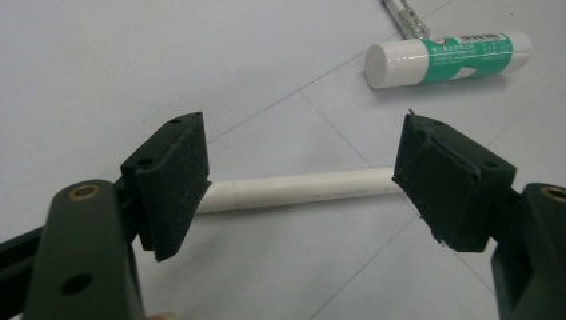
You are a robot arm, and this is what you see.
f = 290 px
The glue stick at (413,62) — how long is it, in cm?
roughly 9.8 cm
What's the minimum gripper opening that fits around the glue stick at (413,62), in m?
roughly 0.023 m
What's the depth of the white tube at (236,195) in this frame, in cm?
roughly 12.9 cm
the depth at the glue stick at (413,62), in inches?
roughly 6.3 in
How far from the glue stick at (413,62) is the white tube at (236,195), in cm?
roughly 12.0 cm
